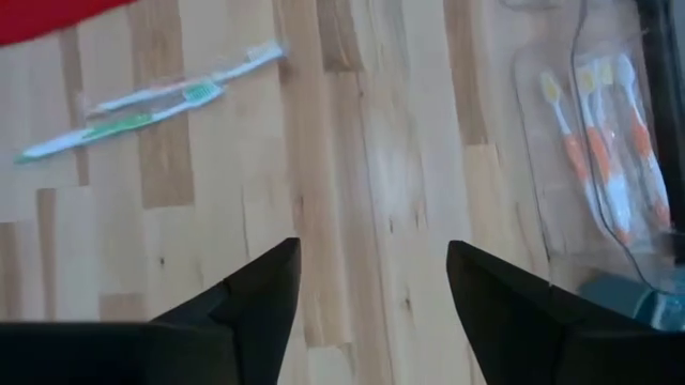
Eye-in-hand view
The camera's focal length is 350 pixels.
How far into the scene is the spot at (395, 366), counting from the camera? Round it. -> 33 cm
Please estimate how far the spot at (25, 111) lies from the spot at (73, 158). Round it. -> 6 cm
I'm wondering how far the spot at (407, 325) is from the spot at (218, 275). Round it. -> 18 cm
